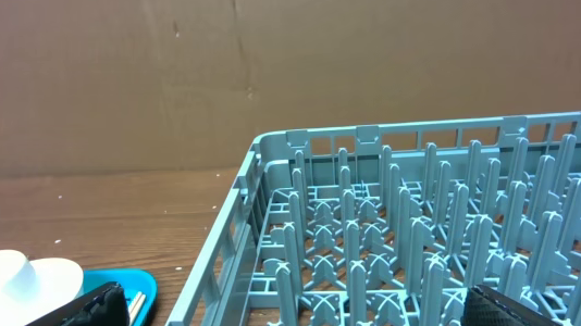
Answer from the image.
If I drew a straight line from the point at (210, 322) to the point at (190, 202), how long would it be? (Unit: centimeters) Round it.
32

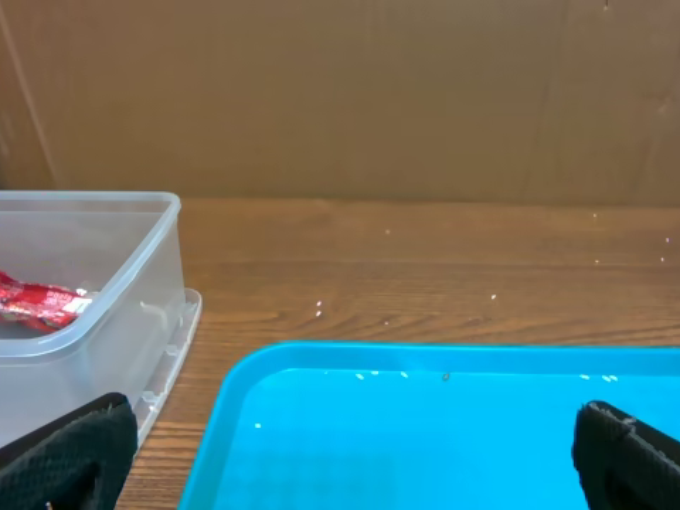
If I drew a straight line from the point at (607, 326) to the point at (522, 451), how long would it be? (Unit: centimeters) Round it.
17

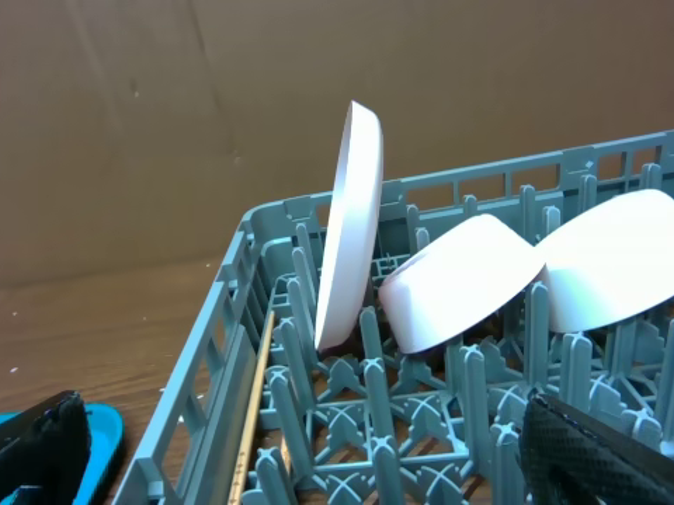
If I drew a straight line from the point at (473, 188) to the point at (534, 121), how long would it be? (Unit: centimeters) Round it.
16

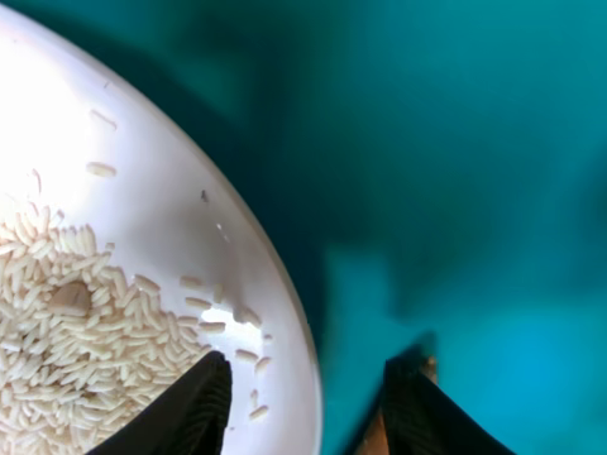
If I drew a straight line from the point at (405, 149) to the point at (539, 401), how long would it be? (Unit: centimeters) Round it.
9

